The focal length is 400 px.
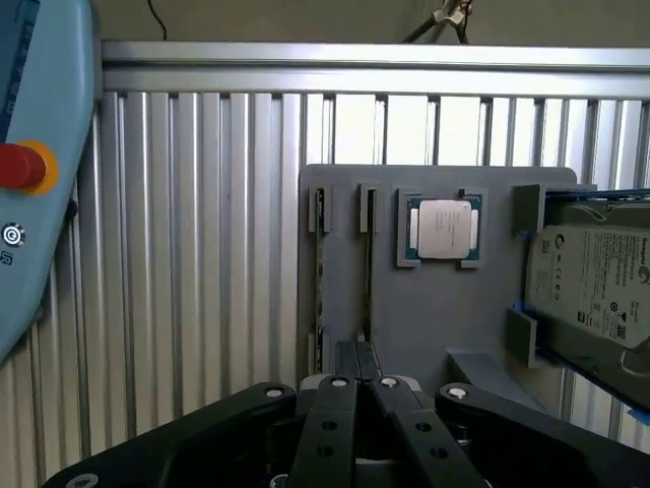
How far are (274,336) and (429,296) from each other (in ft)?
0.417

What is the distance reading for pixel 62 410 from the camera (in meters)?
0.339

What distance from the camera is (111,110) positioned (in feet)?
1.025

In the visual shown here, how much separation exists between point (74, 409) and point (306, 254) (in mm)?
239

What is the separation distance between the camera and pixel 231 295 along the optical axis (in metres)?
0.323

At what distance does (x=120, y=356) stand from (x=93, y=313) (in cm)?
4.2

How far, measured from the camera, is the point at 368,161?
309 millimetres

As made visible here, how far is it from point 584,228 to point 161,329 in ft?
1.022

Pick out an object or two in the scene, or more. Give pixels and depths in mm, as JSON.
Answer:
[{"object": "ram", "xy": [321, 275], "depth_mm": 307}]

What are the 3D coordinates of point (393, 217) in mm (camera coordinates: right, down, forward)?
(53, -24, 303)

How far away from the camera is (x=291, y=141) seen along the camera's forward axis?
311 millimetres

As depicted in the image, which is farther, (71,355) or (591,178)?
(71,355)

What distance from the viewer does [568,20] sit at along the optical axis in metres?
1.027

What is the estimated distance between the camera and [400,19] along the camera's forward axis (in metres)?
1.048

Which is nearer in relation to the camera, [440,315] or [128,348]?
[440,315]

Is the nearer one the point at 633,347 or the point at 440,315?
the point at 633,347

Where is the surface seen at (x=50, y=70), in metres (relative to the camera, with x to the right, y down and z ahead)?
(-0.183, -0.119, 0.264)

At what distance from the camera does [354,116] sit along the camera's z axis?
308 millimetres
